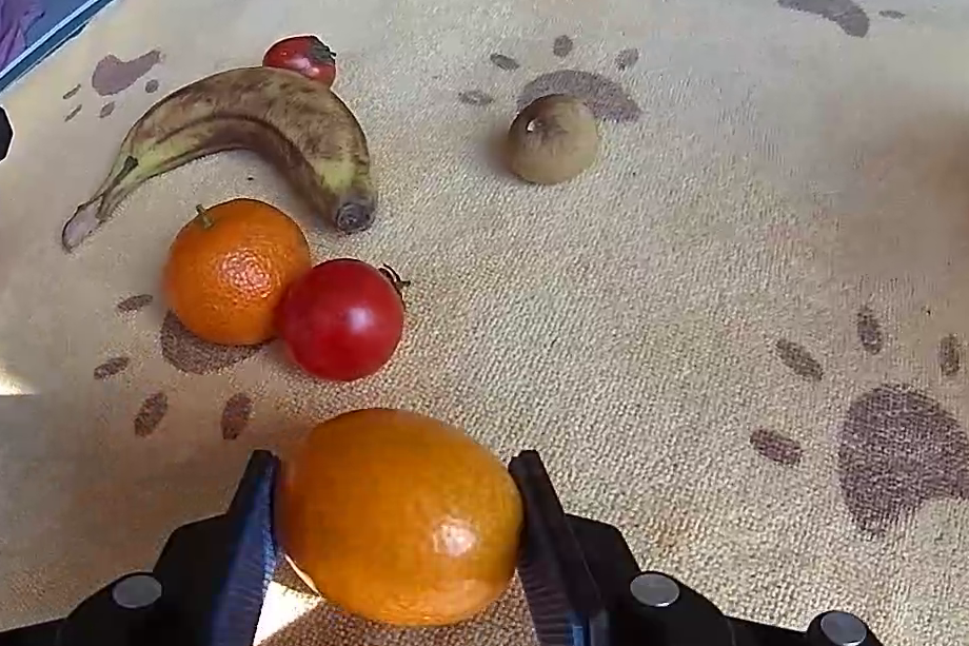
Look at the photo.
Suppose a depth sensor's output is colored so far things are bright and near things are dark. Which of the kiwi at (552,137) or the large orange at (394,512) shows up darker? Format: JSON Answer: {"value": "the large orange"}
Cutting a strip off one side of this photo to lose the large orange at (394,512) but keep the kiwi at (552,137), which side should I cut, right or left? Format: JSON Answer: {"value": "left"}
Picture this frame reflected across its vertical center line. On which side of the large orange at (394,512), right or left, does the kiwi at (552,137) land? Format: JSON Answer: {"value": "left"}
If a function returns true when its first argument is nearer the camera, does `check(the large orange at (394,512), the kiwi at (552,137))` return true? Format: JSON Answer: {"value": "yes"}
